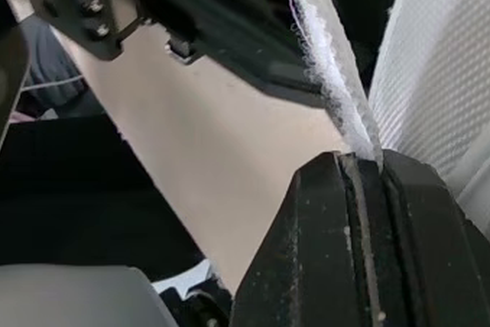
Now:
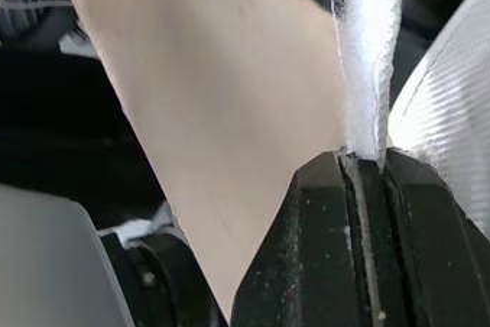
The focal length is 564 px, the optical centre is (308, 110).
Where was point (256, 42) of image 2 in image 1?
[246, 107]
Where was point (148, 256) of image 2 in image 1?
[208, 303]
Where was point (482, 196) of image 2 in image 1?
hidden
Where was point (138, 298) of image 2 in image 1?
out of view
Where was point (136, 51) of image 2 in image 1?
[156, 125]
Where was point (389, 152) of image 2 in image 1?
on the gripper
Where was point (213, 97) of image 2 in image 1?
[224, 160]
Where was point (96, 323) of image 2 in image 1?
out of view
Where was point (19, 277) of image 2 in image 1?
out of view
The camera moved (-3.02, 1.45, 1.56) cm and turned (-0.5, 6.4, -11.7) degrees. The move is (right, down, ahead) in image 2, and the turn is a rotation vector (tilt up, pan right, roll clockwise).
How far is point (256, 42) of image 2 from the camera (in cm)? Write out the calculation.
In image 1: (246, 107)
Lens distortion: small
Without the rotation = (246, 107) rotated by (0.5, -6.4, 11.7) degrees = (184, 83)
Disparity in x = 184 − 256 = -72 px
Pixels from centre = 184 − 308 = -124 px
Depth = (focal length × move right − pixels from centre × move ahead) / disparity = (564 × (-3.02) − (-124) × 1.56) / (-72) = (-1703.28 − (-193.44)) / (-72) = -1509.84 / (-72) = 21.0 cm
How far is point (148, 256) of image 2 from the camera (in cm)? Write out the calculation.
In image 1: (208, 303)
Lens distortion: small
Without the rotation = (208, 303) rotated by (0.5, -6.4, 11.7) degrees = (104, 272)
Disparity in x = 104 − 148 = -44 px
Pixels from centre = 104 − 308 = -204 px
Depth = (focal length × move right − pixels from centre × move ahead) / disparity = (564 × (-3.02) − (-204) × 1.56) / (-44) = (-1703.28 − (-318.24)) / (-44) = -1385.04 / (-44) = 31.5 cm
